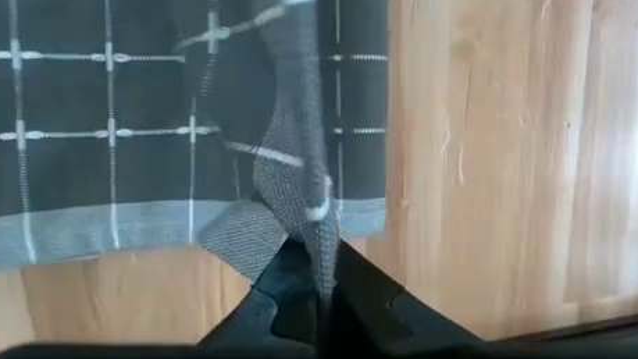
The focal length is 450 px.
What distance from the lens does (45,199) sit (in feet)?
0.560

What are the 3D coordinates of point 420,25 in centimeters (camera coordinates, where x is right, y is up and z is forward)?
(4.8, 7.4, 22.2)

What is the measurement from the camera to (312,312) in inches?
2.60

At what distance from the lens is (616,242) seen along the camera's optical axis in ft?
0.947

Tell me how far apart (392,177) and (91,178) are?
14.2 cm

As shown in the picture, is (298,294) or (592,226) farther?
(592,226)

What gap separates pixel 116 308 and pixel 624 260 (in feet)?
0.970

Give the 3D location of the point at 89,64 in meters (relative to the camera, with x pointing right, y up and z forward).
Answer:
(-0.092, 0.046, 0.170)

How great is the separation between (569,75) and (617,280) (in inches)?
5.27

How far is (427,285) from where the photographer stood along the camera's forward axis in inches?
9.94

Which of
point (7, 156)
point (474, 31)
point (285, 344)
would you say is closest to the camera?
point (285, 344)

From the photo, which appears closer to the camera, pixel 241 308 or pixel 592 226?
pixel 241 308

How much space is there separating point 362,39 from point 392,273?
12.1 cm

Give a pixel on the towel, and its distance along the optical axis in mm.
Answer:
(81, 85), 170 mm

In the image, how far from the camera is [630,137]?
10.90 inches

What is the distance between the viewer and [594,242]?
28.3 centimetres

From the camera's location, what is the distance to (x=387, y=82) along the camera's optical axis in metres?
0.216

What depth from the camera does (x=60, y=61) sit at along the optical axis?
165 mm
